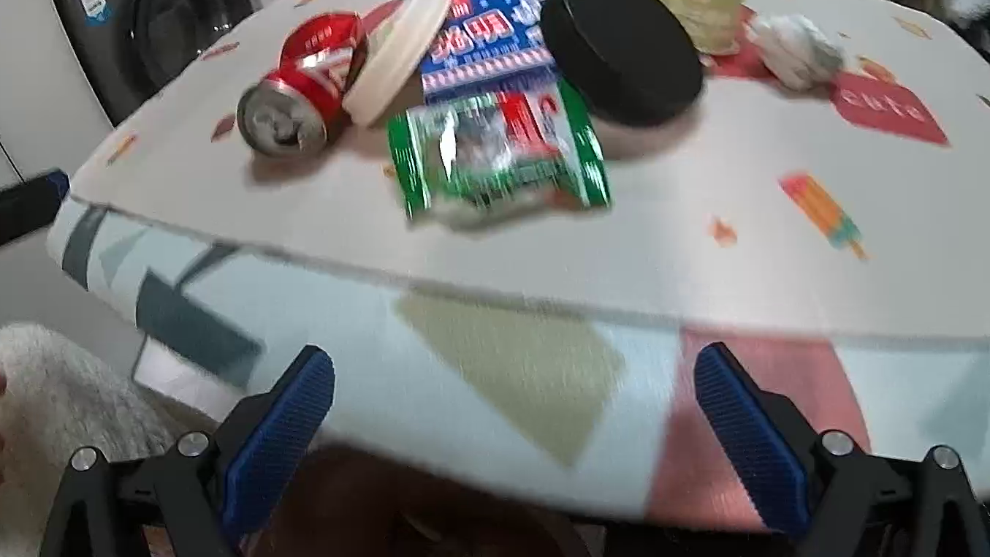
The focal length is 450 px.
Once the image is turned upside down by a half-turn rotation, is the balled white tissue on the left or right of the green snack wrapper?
left
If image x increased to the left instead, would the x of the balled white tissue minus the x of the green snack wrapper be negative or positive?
negative
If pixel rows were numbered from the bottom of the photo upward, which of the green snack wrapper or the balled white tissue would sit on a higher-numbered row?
the balled white tissue
